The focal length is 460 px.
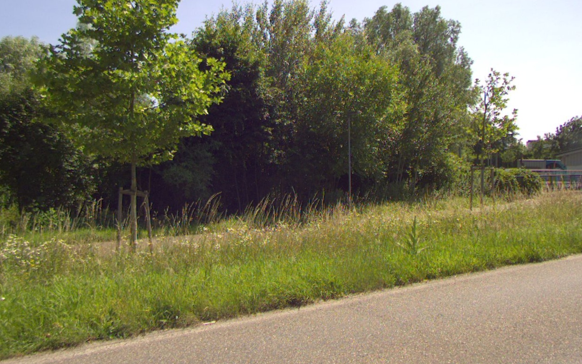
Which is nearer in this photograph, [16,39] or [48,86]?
[48,86]

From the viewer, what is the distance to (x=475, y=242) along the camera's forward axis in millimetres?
7537

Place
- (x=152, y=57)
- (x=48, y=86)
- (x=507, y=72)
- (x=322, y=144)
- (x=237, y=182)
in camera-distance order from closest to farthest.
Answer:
(x=48, y=86) → (x=152, y=57) → (x=507, y=72) → (x=322, y=144) → (x=237, y=182)

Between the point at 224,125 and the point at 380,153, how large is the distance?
9.71 m

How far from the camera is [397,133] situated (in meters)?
25.1

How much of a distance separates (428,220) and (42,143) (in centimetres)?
1425

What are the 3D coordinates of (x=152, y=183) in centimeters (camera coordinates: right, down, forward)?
(-628, 7, 2047)

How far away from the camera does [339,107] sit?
79.3 feet

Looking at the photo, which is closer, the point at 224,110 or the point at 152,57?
the point at 152,57

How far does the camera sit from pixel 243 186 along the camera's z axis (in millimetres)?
23703

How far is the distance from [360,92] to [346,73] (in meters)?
1.62

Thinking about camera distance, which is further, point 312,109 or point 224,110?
point 312,109

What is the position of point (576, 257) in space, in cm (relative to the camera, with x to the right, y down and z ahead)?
(431, 109, 768)

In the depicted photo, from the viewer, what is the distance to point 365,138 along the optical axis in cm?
2411

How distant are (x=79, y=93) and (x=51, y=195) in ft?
32.3

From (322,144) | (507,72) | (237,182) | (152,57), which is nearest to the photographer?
(152,57)

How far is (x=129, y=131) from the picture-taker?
33.2 ft

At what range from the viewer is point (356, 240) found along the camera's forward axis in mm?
8560

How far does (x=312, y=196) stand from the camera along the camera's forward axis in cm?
2116

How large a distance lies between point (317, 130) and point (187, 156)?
6.49m

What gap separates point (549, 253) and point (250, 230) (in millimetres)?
4847

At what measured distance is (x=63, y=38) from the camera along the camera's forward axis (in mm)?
8716

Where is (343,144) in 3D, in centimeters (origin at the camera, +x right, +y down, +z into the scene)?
(231, -161, 2103)
